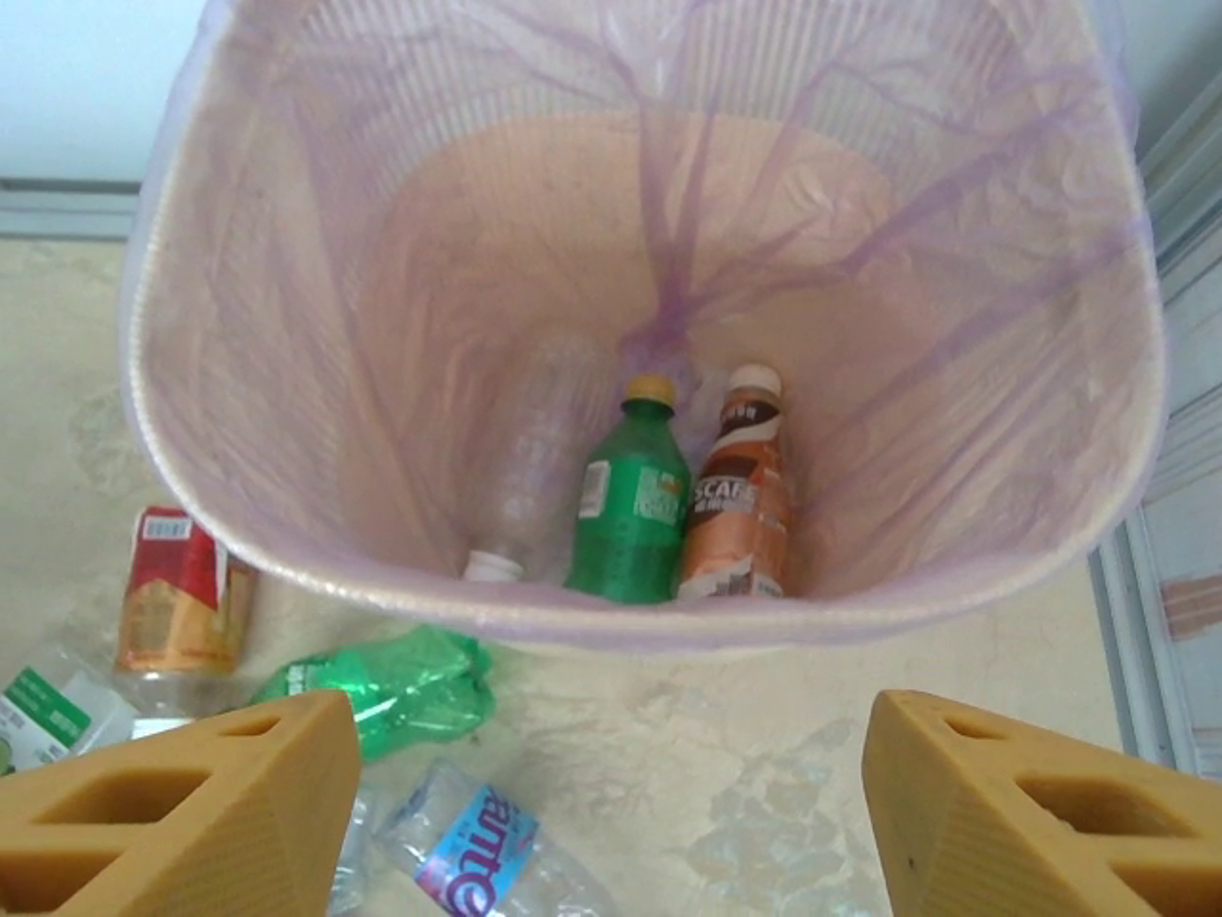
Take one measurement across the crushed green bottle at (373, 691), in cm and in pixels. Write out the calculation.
True span ≈ 5.8 cm
Endpoints: (361, 644), (390, 753)
Span in pixels = sqrt((390 - 361)^2 + (753 - 644)^2) = 113 px
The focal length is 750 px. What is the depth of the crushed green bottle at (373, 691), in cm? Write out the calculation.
Depth = focal length * true span / span in pixels = 750 * 5.8 / 113 = 38.5 cm
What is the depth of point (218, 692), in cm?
41.7
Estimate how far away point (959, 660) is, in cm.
43.1
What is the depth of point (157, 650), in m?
0.388
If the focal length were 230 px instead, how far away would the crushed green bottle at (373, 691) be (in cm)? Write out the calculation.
Depth = focal length * true span / span in pixels = 230 * 5.8 / 113 = 11.8 cm
